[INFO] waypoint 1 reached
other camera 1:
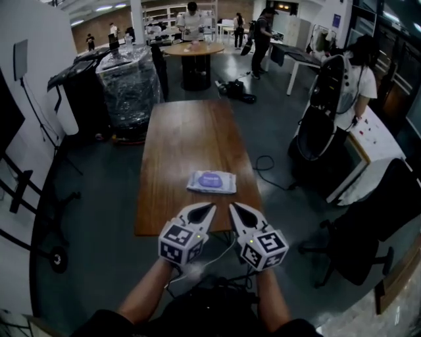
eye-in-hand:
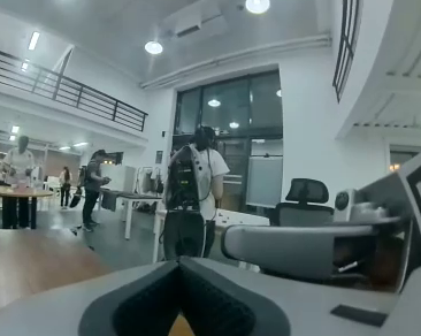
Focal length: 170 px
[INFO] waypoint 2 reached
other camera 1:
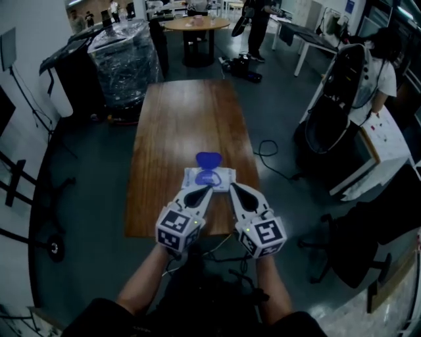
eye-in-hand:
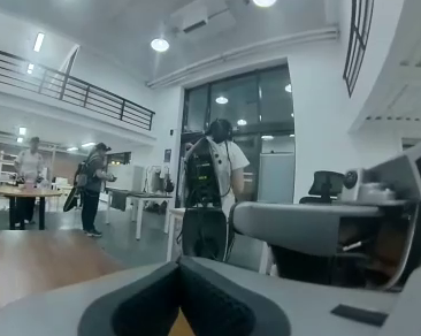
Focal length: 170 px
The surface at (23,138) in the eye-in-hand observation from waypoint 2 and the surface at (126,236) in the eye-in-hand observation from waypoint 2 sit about 13.5 feet from each other.
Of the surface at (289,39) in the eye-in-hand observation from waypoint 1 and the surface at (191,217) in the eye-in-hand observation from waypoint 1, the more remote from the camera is the surface at (289,39) in the eye-in-hand observation from waypoint 1.
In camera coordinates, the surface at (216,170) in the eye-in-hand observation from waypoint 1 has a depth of 4.0 feet.
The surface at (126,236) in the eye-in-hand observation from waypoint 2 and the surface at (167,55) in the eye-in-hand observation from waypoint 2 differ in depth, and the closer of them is the surface at (126,236) in the eye-in-hand observation from waypoint 2.
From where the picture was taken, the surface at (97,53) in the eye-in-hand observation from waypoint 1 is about 13.1 feet away.
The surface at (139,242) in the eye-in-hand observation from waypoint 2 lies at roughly 8.3 feet from the camera.
